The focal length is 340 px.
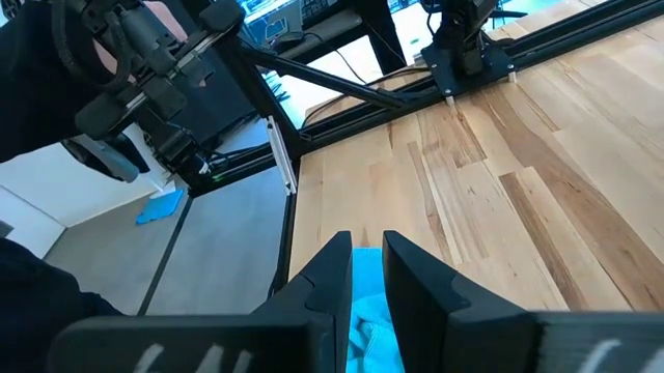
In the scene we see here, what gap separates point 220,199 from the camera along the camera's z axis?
2.539 meters

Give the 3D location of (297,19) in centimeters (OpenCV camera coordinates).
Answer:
(-13.8, -57.7, 114.5)

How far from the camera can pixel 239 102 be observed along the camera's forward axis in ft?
9.790

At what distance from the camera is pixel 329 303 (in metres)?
0.062

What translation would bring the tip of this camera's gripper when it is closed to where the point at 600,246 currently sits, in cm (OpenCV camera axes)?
(25.6, 4.1, 22.9)

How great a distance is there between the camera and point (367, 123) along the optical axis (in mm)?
661

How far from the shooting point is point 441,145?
1.788 ft

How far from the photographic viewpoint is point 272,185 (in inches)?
26.93

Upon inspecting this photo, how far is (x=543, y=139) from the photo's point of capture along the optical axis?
0.463 m

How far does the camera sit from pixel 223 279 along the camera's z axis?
1.885m

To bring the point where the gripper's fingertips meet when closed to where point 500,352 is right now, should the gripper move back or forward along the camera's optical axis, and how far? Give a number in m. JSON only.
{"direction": "back", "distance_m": 0.066}

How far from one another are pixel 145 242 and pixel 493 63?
2715mm

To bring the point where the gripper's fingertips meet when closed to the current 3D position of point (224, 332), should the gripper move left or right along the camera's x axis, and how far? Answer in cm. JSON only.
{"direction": "left", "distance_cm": 2.2}

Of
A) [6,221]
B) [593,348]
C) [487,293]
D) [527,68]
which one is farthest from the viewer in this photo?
[6,221]

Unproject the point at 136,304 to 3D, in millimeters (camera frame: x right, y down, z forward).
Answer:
(-1254, 725, 2076)

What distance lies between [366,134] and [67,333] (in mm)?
640

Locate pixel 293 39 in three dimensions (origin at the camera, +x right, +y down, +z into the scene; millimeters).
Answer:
(-140, -463, 1049)

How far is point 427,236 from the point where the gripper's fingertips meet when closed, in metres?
0.347

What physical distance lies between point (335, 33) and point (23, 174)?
11.438 ft

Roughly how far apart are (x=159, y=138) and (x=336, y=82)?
1.177 feet

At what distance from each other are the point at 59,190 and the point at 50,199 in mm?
182

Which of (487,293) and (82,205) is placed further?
(82,205)

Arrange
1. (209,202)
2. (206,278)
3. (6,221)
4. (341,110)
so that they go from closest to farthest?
1. (341,110)
2. (206,278)
3. (209,202)
4. (6,221)

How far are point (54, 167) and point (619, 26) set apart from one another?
3.865 meters

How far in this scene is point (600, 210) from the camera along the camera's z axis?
0.363m

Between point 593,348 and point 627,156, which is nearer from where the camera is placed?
point 593,348
